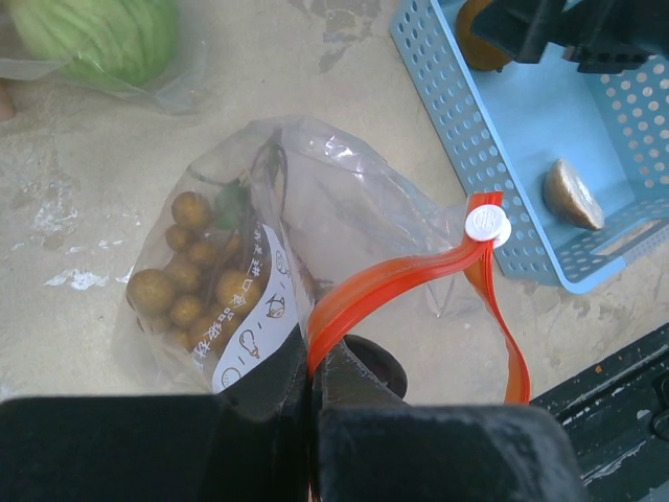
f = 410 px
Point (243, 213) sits 0.332 meters from the camera.
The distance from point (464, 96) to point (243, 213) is 0.202 meters.
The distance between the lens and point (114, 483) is 0.029 meters.
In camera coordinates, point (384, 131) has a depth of 0.374 meters.
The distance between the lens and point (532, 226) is 0.319 meters.
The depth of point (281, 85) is 0.352 meters.
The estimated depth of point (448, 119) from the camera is 0.357 meters.
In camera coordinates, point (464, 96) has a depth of 0.323 meters.
